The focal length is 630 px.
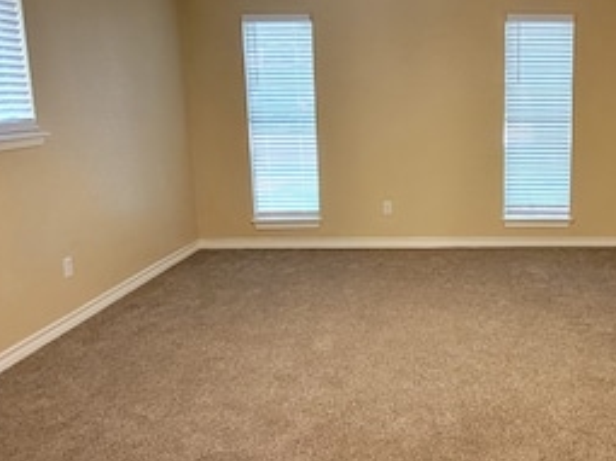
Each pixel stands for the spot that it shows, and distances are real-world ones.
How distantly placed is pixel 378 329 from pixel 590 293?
1.49 meters

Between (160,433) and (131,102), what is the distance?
106 inches

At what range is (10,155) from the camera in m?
3.69

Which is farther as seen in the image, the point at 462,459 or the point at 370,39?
the point at 370,39

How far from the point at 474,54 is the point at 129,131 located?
104 inches

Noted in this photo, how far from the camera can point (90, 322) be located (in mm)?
4274

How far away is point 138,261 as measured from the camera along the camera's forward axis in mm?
4998

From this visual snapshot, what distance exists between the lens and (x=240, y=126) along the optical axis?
5679mm

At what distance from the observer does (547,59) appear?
192 inches

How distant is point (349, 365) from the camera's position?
3.28 meters

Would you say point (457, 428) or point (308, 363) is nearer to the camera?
point (457, 428)

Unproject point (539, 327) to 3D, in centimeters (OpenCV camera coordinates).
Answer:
(135, 57, 348)

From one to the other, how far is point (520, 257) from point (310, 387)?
99.9 inches

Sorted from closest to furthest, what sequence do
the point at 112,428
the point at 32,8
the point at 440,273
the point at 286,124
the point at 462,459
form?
1. the point at 462,459
2. the point at 112,428
3. the point at 32,8
4. the point at 440,273
5. the point at 286,124

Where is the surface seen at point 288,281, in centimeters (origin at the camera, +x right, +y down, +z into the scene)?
(-9, 36, 480)

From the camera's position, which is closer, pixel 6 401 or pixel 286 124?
pixel 6 401

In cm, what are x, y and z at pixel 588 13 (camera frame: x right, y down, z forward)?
(227, -180, 469)

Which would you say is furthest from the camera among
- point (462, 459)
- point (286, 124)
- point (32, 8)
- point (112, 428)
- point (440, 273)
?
point (286, 124)

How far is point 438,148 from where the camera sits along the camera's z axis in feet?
17.3

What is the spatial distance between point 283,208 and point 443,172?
1.43 metres

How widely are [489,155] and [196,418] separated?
330 cm

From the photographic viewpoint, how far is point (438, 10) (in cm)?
500

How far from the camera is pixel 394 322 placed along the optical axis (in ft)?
12.5
